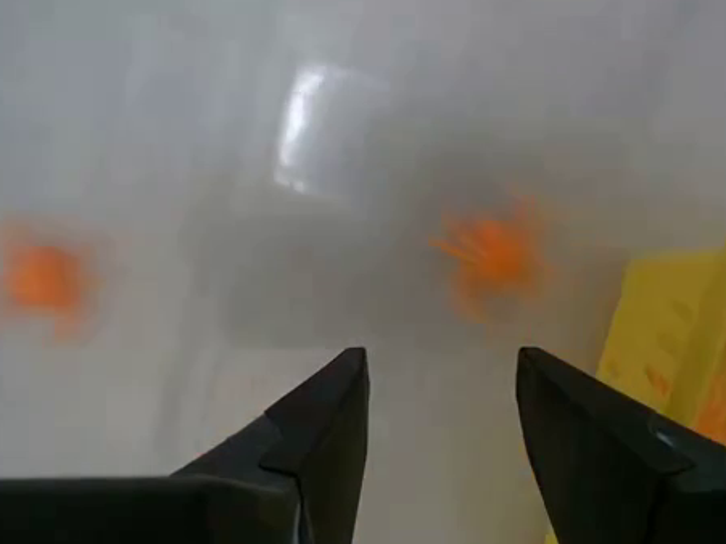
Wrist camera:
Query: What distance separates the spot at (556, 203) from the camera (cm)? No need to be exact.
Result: approximately 12 centimetres
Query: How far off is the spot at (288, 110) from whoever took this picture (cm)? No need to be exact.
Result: approximately 12 centimetres
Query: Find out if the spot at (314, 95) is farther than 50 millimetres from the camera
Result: yes
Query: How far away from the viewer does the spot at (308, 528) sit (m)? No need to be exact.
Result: approximately 0.06 metres
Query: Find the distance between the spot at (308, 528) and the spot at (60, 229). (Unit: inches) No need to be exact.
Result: approximately 4 inches
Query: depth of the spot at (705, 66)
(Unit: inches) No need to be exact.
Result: approximately 5 inches
